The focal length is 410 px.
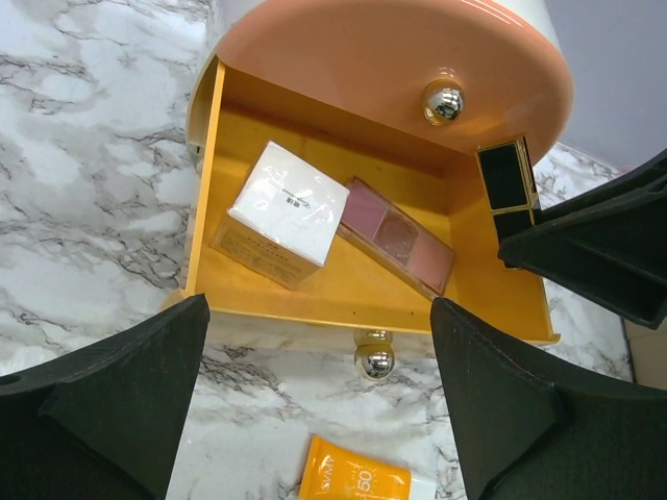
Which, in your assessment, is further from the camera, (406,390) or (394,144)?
(406,390)

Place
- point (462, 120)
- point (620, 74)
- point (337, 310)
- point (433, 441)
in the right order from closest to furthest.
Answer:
1. point (462, 120)
2. point (337, 310)
3. point (433, 441)
4. point (620, 74)

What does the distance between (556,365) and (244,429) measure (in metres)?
0.278

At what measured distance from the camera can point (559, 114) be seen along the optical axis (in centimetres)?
23.1

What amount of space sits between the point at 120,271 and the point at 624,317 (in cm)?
32.4

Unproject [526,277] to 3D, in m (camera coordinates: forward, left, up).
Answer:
(0.268, -0.125, -0.015)

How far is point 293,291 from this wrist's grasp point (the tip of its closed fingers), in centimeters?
11.2

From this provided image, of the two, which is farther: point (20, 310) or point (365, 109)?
point (20, 310)

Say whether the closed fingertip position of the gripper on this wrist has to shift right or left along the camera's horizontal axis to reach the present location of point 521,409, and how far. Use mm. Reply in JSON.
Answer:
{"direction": "right", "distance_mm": 42}

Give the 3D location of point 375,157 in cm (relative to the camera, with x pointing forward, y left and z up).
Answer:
(32.8, -3.1, 7.8)

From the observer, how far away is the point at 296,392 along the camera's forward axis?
34.0 cm

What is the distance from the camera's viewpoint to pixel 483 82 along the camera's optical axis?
209 mm

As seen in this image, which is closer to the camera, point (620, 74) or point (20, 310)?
point (20, 310)

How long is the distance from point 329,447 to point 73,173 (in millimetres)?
296

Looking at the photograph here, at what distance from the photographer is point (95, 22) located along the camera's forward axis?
36.4cm

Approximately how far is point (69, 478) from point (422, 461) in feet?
1.172

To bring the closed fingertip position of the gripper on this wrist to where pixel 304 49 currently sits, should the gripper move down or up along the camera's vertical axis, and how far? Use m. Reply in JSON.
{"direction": "up", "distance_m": 0.117}

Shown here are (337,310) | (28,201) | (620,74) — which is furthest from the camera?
(620,74)

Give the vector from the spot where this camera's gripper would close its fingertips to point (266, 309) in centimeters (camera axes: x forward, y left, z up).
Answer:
(9.7, 3.6, -1.4)

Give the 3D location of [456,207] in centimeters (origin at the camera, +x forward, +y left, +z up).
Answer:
(34.0, -10.0, 3.9)

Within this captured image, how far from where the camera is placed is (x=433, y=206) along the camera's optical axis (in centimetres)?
34.2

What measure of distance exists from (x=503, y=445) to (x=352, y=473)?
271 millimetres

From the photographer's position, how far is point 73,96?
0.334 meters

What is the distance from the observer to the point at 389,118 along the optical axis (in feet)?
0.759

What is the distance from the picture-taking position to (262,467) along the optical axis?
30.8 centimetres

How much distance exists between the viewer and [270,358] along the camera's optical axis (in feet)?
1.111

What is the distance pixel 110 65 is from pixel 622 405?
43.0cm
